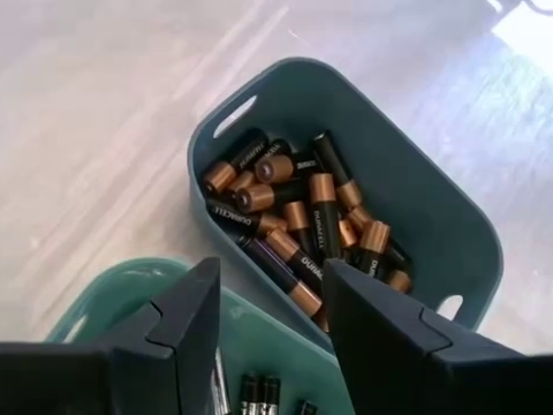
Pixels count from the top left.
**Question:** Should the gripper go up or down in the onboard camera view so it's aimed squarely at the green tray at (265,349)?
**Answer:** In my own camera frame, to point at the green tray at (265,349) I have to go down.

**Question:** How far does the small cylinder at (373,242) lie from the point of view of this shot?
**Answer:** The small cylinder at (373,242) appears at a camera distance of 20.7 cm.

**Question:** Approach-axis distance from fingertips to the copper-topped battery at (278,240), please.
**Answer:** Measured along the approach axis, the fingertips are short of the copper-topped battery at (278,240) by 7.8 cm.

**Question:** what's the forward distance to the green tray at (265,349) from the fingertips along the gripper's pointing direction
**Answer:** The forward offset of the green tray at (265,349) from the gripper's fingertips along the gripper's pointing direction is 4.7 cm.

**Question:** Does the small cylinder at (373,242) sit on the left-hand side of the gripper in this picture?
**Answer:** nope

